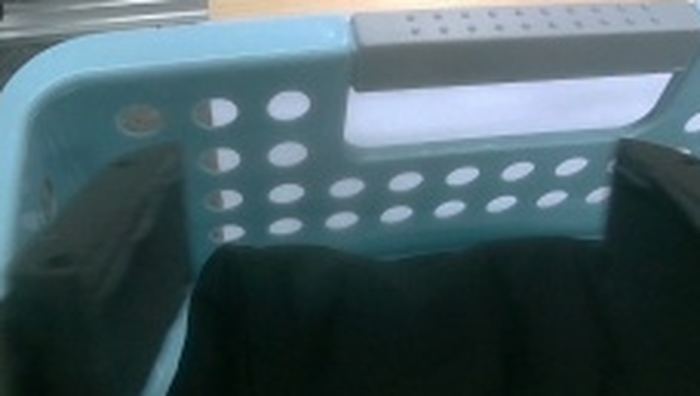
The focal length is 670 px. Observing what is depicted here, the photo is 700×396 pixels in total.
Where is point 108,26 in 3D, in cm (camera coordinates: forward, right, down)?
(106.7, -39.7, -28.3)

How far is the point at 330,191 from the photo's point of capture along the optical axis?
168 millimetres

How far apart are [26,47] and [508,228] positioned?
1.05 metres

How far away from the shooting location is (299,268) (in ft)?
0.45

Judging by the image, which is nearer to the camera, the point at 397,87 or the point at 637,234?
the point at 637,234

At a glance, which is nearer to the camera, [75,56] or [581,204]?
[75,56]

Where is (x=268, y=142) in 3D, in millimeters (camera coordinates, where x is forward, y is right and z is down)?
(148, -18, -12)

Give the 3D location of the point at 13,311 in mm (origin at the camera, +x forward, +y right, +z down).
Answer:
(67, -34, 11)

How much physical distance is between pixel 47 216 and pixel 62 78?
0.03m

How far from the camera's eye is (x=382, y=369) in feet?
0.45

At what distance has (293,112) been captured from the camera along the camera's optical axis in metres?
0.14

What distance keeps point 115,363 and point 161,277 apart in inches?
0.62

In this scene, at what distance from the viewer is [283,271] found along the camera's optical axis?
13.4cm

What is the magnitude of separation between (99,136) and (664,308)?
105mm

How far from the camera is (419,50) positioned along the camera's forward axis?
0.442 ft

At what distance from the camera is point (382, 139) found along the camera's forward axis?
0.528 feet

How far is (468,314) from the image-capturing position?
0.15 meters

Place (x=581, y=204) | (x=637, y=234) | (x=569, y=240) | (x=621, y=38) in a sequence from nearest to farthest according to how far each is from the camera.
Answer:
(x=637, y=234) < (x=621, y=38) < (x=569, y=240) < (x=581, y=204)

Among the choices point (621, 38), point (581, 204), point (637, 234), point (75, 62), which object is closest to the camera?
point (637, 234)

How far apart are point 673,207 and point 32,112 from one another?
10.3cm

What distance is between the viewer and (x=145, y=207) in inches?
3.27

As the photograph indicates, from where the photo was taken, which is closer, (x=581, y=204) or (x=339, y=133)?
(x=339, y=133)
